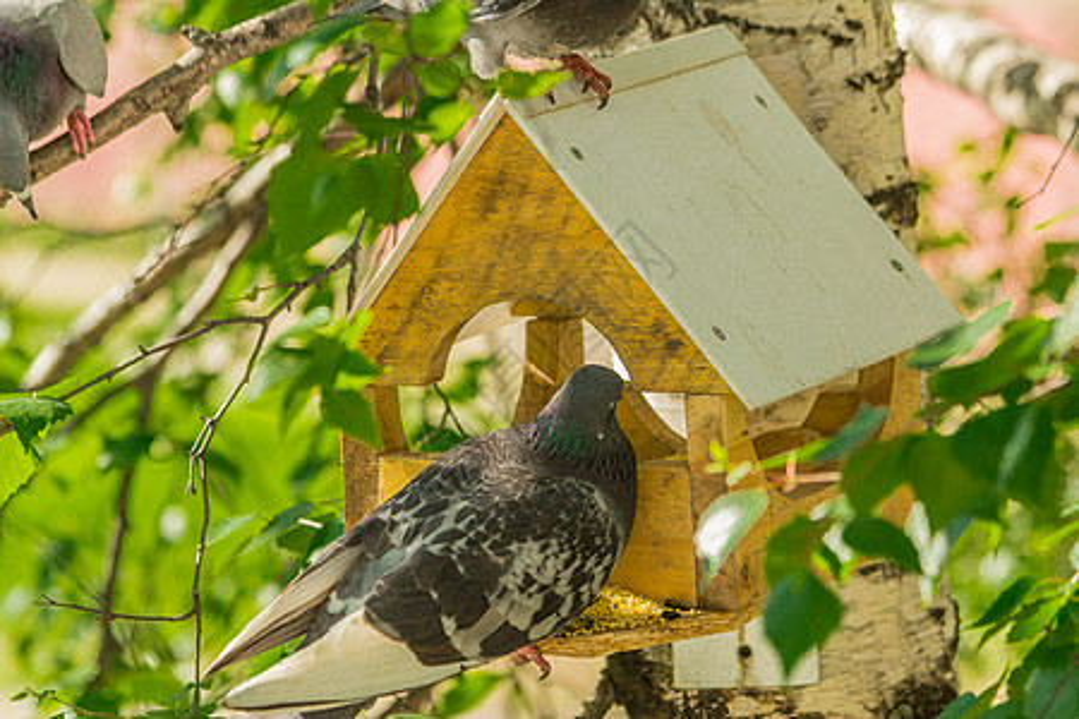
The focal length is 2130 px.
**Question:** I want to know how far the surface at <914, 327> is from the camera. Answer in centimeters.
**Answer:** About 121.1 cm from the camera.

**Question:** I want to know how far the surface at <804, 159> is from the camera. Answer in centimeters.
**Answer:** About 125.6 cm from the camera.

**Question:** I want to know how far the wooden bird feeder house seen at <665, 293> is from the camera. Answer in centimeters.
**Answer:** About 111.6 cm from the camera.

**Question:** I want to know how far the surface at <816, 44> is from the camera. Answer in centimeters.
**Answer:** About 138.3 cm from the camera.

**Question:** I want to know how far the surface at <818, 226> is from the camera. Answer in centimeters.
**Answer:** About 122.2 cm from the camera.

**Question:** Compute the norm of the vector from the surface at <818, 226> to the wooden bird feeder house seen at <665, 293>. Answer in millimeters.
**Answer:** roughly 148 mm

